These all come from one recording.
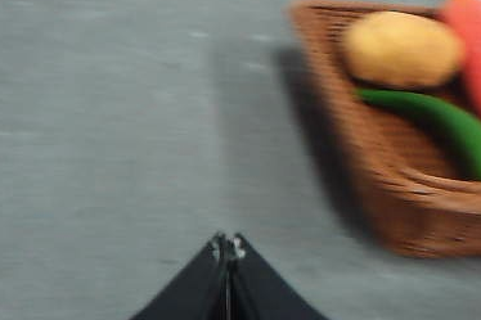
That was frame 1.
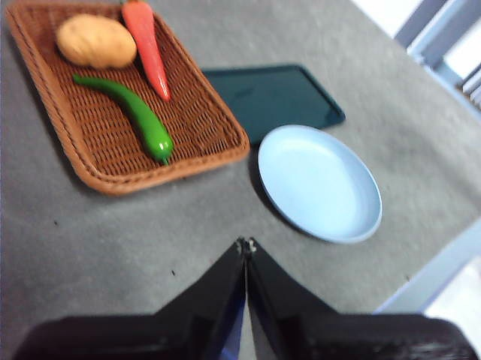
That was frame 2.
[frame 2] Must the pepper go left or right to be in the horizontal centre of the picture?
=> right
